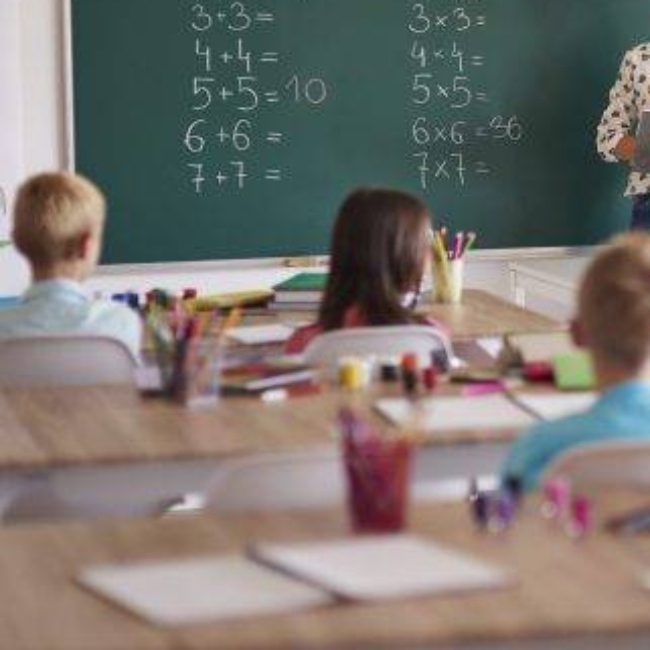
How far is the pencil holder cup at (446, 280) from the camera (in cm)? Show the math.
Opposite edges: (445, 257), (445, 304)
Physical size ≈ 12.5 cm
Size in the image = 304 − 257 = 47 px
Focal length ≈ 2810 px
Distance = focal length × physical size ÷ size in the image = 2810 × 12.5 ÷ 47 = 747.3 cm
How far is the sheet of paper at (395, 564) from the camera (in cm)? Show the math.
Opposite edges: (251, 551), (509, 581)
Physical size ≈ 29.8 cm
Size in the image = √((509 − 251)² + (581 − 551)²) = 260 px
Distance = focal length × physical size ÷ size in the image = 2810 × 29.8 ÷ 260 = 322.1 cm
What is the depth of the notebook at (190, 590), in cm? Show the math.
Opposite edges: (77, 574), (334, 601)
Physical size ≈ 28.5 cm
Size in the image = √((334 − 77)² + (601 − 574)²) = 258 px
Distance = focal length × physical size ÷ size in the image = 2810 × 28.5 ÷ 258 = 310.4 cm
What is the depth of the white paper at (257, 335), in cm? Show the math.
Opposite edges: (227, 333), (296, 328)
Physical size ≈ 15.8 cm
Size in the image = √((296 − 227)² + (333 − 328)²) = 69 px
Distance = focal length × physical size ÷ size in the image = 2810 × 15.8 ÷ 69 = 643.4 cm
